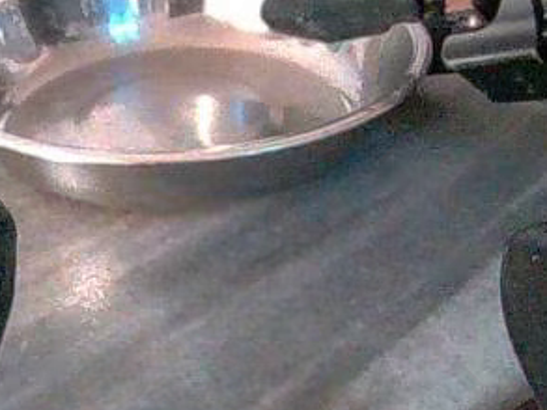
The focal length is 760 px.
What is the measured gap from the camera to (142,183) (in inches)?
7.75

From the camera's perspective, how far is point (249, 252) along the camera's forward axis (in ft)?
0.628

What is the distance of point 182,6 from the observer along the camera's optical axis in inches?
11.60

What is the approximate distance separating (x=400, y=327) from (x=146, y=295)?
59 millimetres

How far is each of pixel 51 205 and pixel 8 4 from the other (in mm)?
102

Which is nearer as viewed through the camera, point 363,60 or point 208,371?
point 208,371

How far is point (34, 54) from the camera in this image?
0.883ft

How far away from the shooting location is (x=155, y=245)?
0.634ft

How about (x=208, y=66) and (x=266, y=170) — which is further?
(x=208, y=66)

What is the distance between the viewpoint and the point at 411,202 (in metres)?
0.205

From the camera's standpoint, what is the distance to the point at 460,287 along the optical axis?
18.1cm

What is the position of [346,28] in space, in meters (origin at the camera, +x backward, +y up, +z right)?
(-0.253, 0.059, 0.024)

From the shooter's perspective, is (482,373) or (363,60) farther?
(363,60)

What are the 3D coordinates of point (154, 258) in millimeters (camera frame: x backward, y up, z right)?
(-189, -13, -30)

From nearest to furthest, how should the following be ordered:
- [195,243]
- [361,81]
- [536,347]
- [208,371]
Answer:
[536,347] → [208,371] → [195,243] → [361,81]

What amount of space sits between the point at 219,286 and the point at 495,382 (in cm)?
6.5

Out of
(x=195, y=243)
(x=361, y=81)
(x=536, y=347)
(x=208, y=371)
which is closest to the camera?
(x=536, y=347)

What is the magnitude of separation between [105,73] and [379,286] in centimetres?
13.9

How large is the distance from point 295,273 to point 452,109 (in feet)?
0.264

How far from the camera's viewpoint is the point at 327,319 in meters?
0.172

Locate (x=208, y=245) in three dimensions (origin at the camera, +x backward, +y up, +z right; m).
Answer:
(-0.193, -0.010, -0.017)

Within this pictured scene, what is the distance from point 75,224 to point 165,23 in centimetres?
12.0

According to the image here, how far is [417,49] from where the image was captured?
0.744 ft
